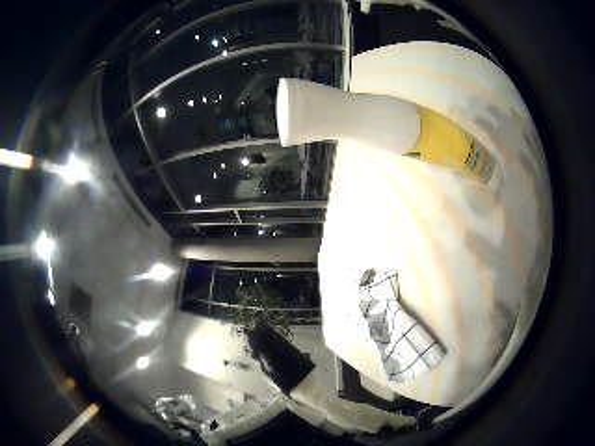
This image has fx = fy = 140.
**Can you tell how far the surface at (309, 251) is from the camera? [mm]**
2975 millimetres

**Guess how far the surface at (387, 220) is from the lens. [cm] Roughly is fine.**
34 centimetres

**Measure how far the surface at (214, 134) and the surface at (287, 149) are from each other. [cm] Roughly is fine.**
166 centimetres

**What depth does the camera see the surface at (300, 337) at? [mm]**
2434 millimetres

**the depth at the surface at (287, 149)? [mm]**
2896 millimetres

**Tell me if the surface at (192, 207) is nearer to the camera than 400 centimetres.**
yes

